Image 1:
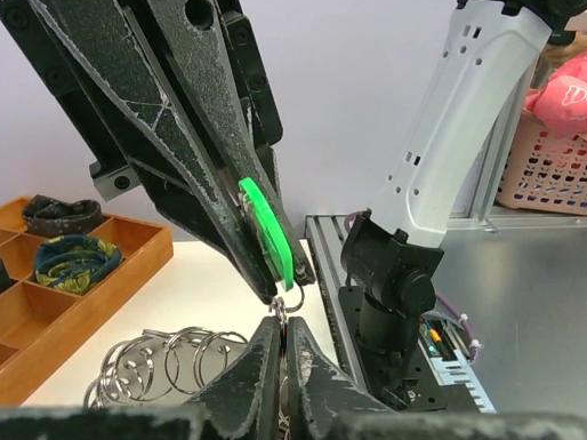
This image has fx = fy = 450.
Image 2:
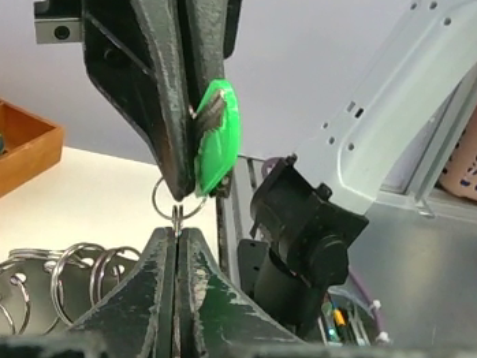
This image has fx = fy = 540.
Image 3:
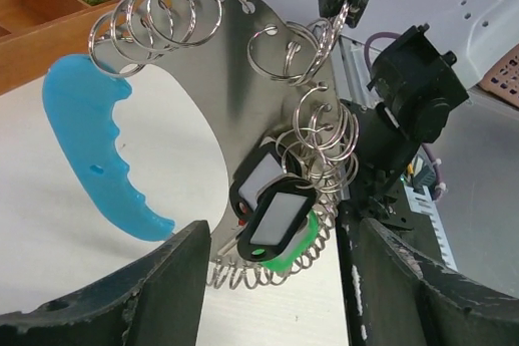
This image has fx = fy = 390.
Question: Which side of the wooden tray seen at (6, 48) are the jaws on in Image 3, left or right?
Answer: Right.

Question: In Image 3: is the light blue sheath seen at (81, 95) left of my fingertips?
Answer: Yes.

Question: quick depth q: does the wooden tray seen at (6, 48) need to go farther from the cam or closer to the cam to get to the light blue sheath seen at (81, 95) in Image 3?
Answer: Closer.

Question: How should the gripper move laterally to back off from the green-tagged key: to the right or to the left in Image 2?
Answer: Left.

